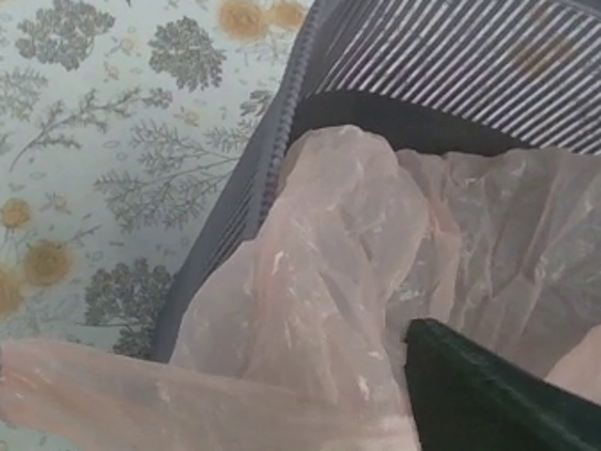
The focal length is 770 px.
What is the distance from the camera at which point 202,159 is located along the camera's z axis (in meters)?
0.54

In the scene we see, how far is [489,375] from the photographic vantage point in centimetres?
11.3

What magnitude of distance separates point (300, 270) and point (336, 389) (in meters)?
0.03

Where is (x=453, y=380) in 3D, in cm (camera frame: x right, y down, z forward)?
(2.4, 2.5, 12.6)

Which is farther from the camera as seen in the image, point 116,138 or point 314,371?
point 116,138

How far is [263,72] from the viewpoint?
1.924 ft

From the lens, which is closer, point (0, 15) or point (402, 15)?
point (402, 15)

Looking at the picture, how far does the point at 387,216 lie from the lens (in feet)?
0.76

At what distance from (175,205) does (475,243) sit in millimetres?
272

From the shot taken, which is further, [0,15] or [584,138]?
[0,15]

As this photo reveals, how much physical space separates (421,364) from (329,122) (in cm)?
22.4

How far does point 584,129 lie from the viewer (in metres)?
0.37

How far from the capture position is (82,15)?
545 millimetres

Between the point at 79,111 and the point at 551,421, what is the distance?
1.551 feet

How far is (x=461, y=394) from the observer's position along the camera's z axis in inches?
4.79

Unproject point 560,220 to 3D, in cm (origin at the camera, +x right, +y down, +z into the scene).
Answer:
(9.7, -0.2, 30.1)

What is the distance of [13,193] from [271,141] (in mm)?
319

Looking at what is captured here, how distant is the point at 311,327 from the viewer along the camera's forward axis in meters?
0.18

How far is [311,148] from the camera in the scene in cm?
22.0

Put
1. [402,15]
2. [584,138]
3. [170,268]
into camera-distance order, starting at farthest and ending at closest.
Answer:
[170,268] → [584,138] → [402,15]

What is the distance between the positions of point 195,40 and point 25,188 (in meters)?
0.18

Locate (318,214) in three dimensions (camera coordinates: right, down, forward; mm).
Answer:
(4, -3, 207)

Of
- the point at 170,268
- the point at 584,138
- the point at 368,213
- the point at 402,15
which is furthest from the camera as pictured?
the point at 170,268
